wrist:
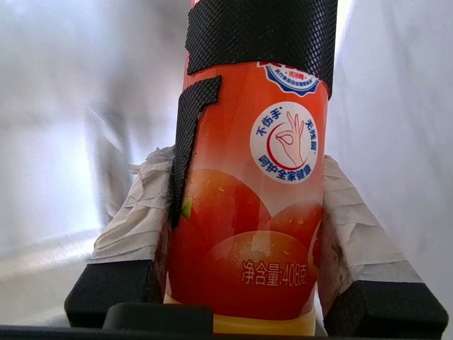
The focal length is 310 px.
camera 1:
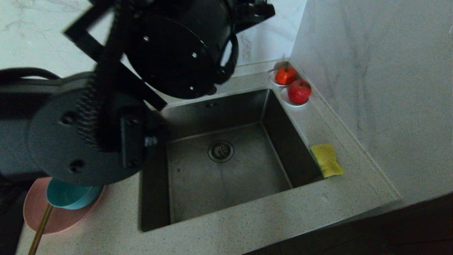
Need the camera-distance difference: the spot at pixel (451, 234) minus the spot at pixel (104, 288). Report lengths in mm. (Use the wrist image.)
329 mm
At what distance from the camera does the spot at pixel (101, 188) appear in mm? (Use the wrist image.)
487 mm
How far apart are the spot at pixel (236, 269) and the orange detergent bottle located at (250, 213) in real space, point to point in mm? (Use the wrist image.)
18 mm
